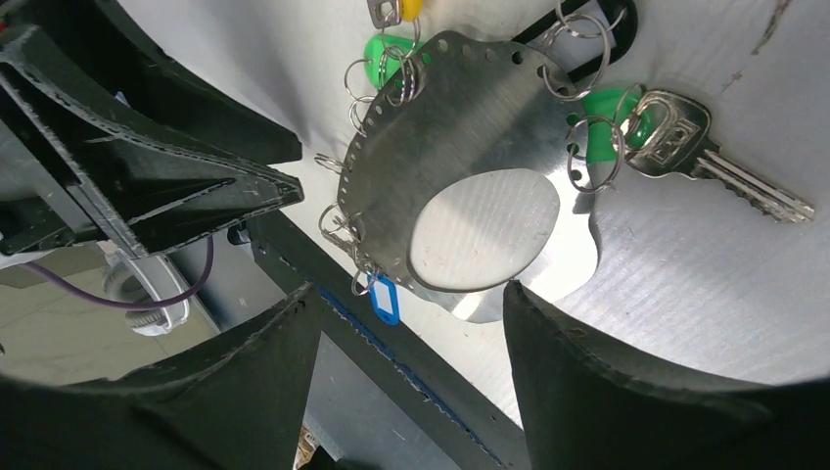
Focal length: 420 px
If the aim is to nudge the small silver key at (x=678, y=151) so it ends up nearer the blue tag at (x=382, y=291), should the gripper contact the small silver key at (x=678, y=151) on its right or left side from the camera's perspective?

right

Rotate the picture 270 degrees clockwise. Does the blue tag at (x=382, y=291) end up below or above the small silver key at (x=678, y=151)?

below

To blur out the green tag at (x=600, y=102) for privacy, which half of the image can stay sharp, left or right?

left

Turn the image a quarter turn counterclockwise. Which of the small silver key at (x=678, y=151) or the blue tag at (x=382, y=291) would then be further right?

the blue tag

